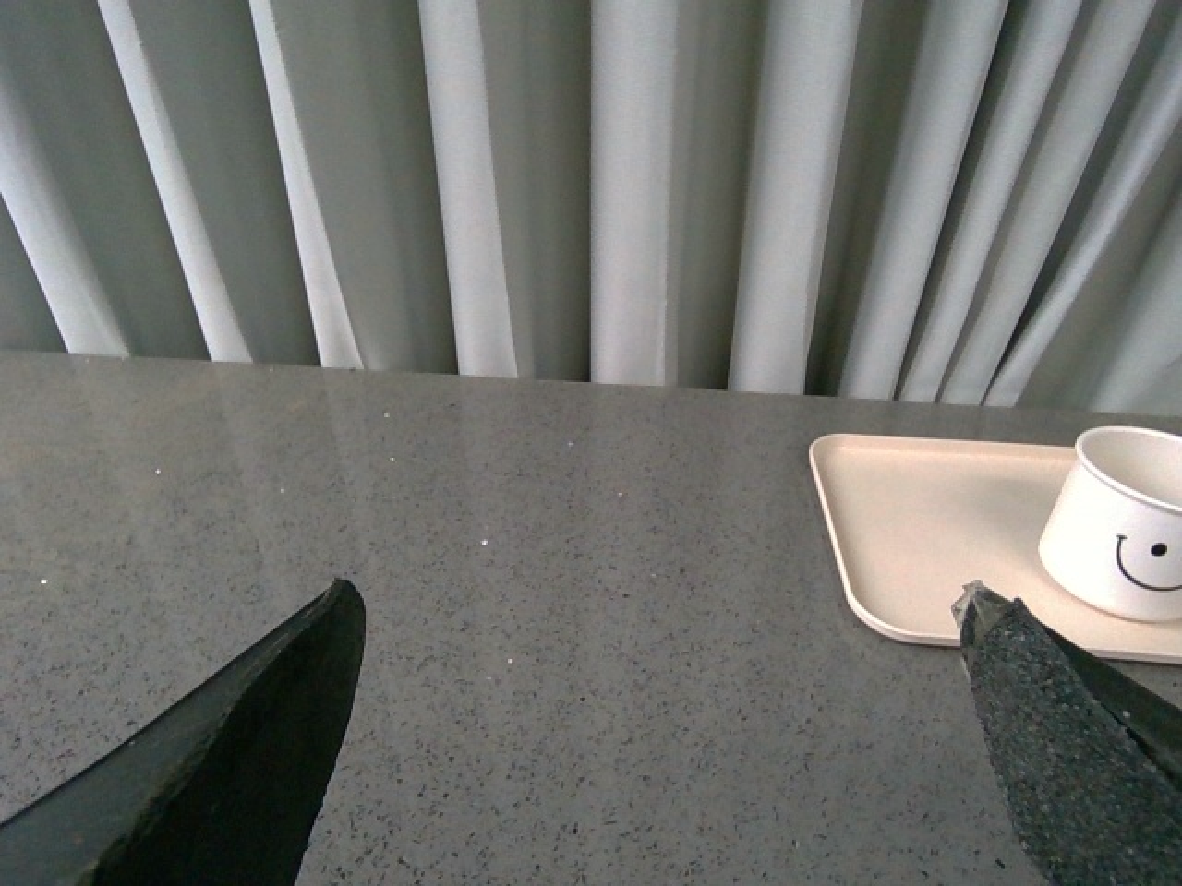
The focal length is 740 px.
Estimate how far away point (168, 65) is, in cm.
57.4
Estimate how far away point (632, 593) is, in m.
0.454
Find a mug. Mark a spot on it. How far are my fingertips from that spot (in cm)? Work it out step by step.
Where the fingertips would meet: at (654, 608), depth ≈ 10.2 cm
Mug: at (1120, 525), depth ≈ 39.4 cm
Ahead = object depth − fingertip depth = 39.4 − 10.2 = 29.2 cm
Right of the fingertips ≈ 27.7 cm
Down from the fingertips ≈ 1.7 cm
Distance = √(ahead² + right² + down²) = √(29.2² + 27.7² + 1.7²) = 40.3 cm
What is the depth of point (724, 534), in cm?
50.6
